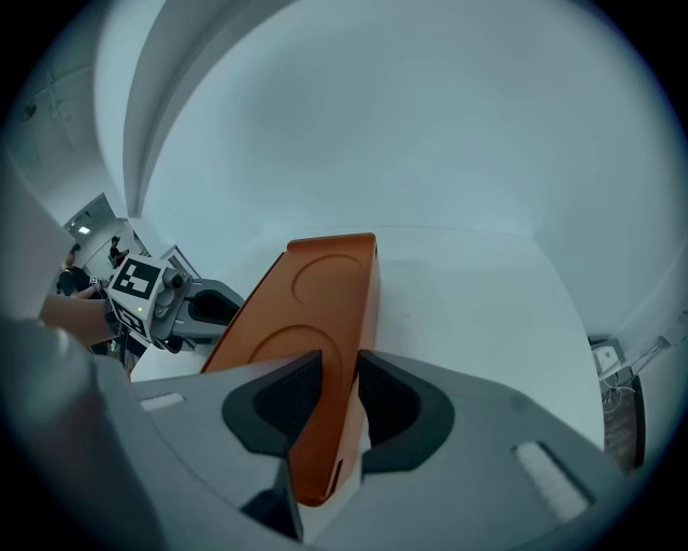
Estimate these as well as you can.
- How far from the camera would you say the surface at <335, 410> is?
- approx. 0.097 meters
- Is it the box at <320, 283> or the surface at <439, 284> that's closer to the camera?
- the box at <320, 283>
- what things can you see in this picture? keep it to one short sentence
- a long tray-like object, two grippers, a white table, some people in the background and a few cables.
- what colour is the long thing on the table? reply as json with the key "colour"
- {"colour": "orange"}
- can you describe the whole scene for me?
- a gripper with dark fingertips is at the edge of a long object with round outlines on its surface, resting on a white table. a second gripper with black and white square markers is on the left, close to the object's other side. pale walls surround the table, and a couple of people are visible in the background on the left.
- Which is at less depth: the surface at <455, 216> or the surface at <345, 201>?
- the surface at <455, 216>
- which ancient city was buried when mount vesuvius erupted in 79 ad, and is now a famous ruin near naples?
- that was pompeii, though nearby herculaneum was buried too.
